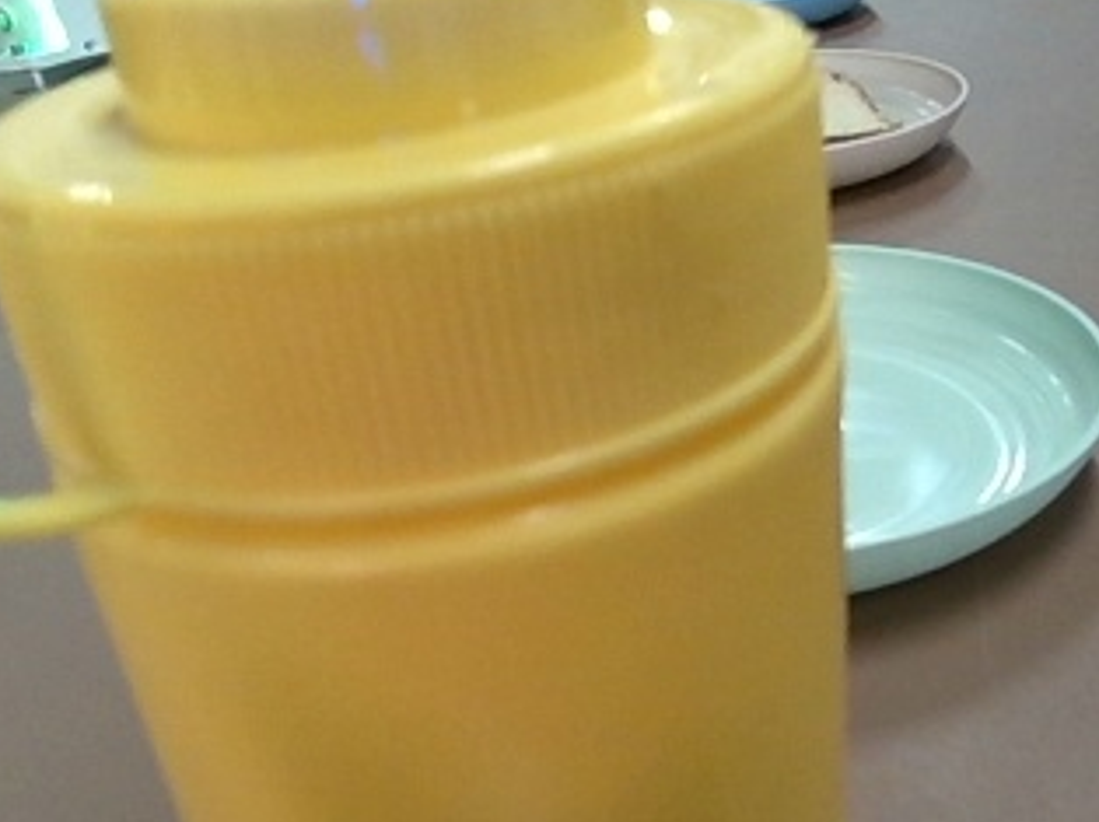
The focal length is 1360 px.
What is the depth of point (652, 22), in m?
0.097
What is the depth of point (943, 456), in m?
0.361
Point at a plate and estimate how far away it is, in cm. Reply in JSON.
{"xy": [981, 376], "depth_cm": 39.4}
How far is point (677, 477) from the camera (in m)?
0.086
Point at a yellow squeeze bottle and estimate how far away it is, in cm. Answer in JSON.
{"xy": [414, 271], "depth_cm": 7.5}
